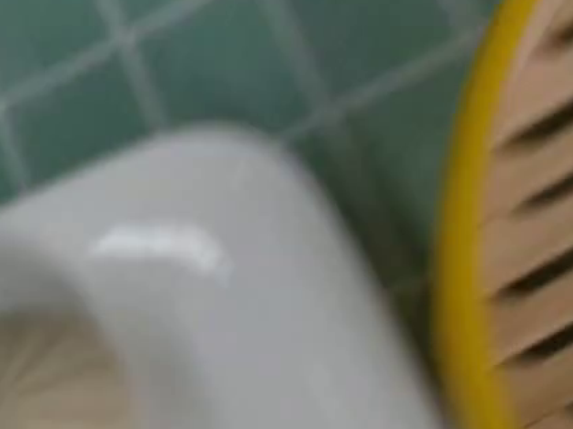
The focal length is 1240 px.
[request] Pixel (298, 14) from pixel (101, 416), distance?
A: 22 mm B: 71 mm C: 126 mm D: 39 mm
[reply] C
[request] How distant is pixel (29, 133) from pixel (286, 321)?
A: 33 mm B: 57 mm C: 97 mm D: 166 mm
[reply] C
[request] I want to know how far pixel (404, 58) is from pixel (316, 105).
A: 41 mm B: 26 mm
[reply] B
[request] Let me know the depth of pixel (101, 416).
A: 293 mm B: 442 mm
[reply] A
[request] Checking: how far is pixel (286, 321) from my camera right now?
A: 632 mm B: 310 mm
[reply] B
